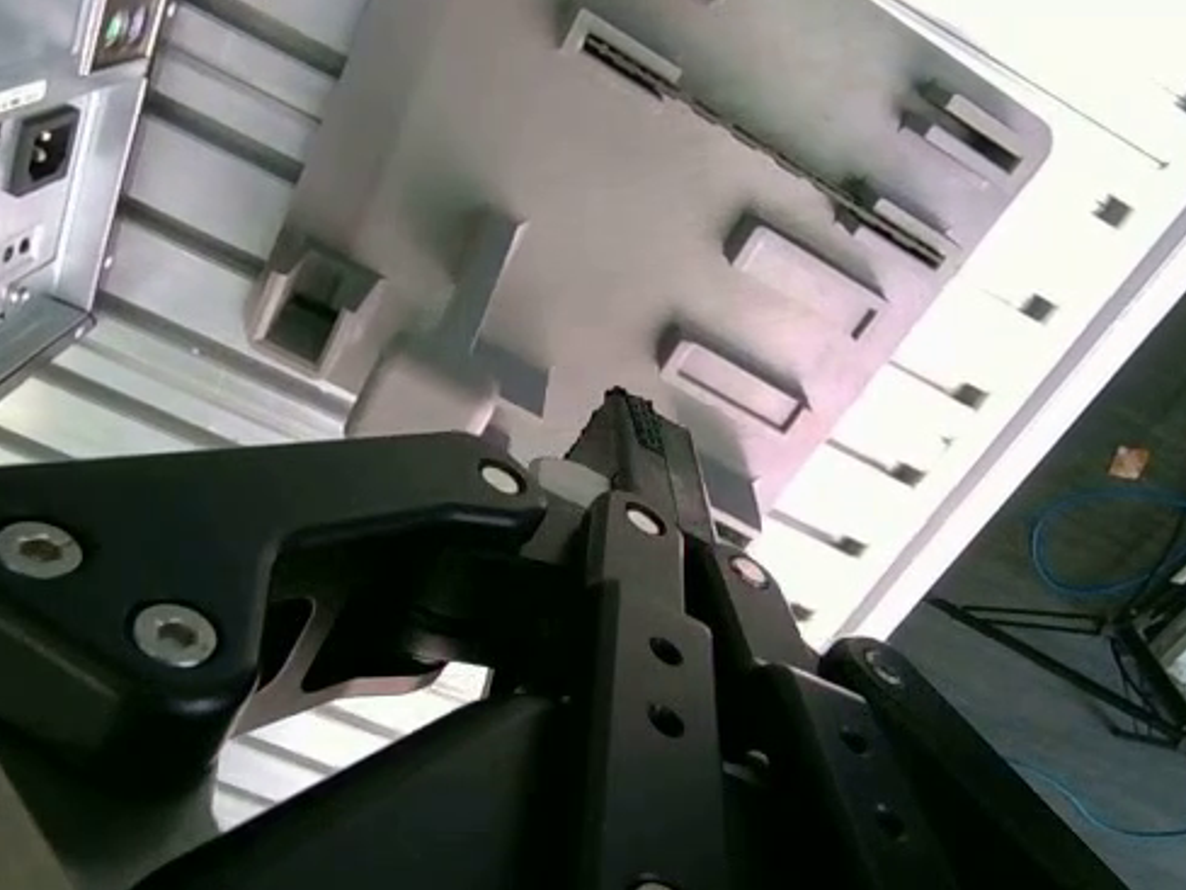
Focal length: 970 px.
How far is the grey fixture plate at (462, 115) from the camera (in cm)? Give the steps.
True size ≈ 21.6 cm
Edge pixels: (344, 77), (927, 304)
Size in pixels = √((927 - 344)² + (304 - 77)²) = 626 px
Depth = focal length × true size / size in pixels = 970 × 21.6 / 626 = 33.5 cm
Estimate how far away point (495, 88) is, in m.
0.31
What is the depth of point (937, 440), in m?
0.38
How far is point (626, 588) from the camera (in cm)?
10.5
